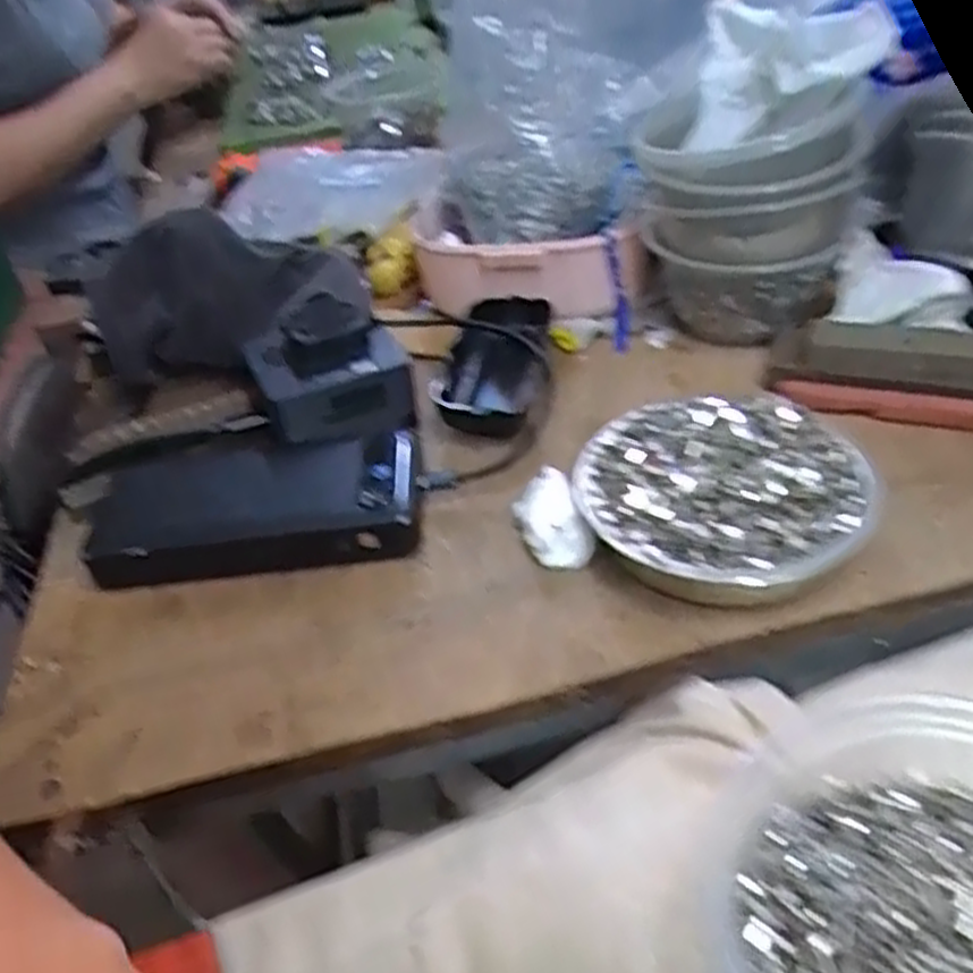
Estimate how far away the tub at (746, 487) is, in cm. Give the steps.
Edge pixels: (573, 495), (884, 495)
Real span ~ 13.6 cm
Span in the image = 884 - 573 = 311 px
Focal length ~ 900 px
Distance = focal length * real span / span in the image = 900 * 13.6 / 311 = 39.4 cm
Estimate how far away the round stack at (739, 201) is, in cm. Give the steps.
Edge pixels: (695, 80), (697, 337)
Real span ~ 14.1 cm
Span in the image = sqrt((697 - 695)**2 + (337 - 80)**2) = 257 px
Distance = focal length * real span / span in the image = 900 * 14.1 / 257 = 49.4 cm
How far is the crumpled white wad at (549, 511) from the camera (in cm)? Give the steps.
Edge pixels: (537, 473), (582, 568)
Real span ~ 4.7 cm
Span in the image = sqrt((582 - 537)**2 + (568 - 473)**2) = 105 px
Distance = focal length * real span / span in the image = 900 * 4.7 / 105 = 40.3 cm
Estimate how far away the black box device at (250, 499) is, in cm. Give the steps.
Edge pixels: (89, 526), (419, 491)
Real span ~ 15.9 cm
Span in the image = sqrt((419 - 89)**2 + (526 - 491)**2) = 332 px
Distance = focal length * real span / span in the image = 900 * 15.9 / 332 = 43.1 cm
